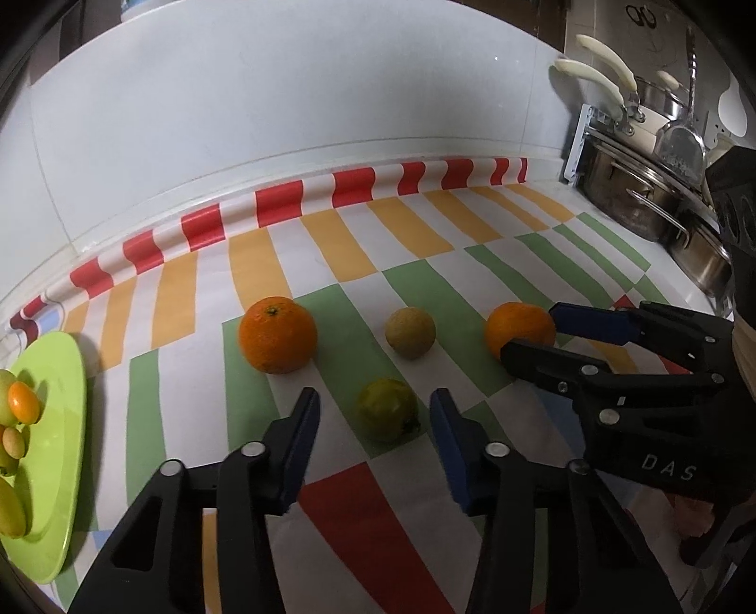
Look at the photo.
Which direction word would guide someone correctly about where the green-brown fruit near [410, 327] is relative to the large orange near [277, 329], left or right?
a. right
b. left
a

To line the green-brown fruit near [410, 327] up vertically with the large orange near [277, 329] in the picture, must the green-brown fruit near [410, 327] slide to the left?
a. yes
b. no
a

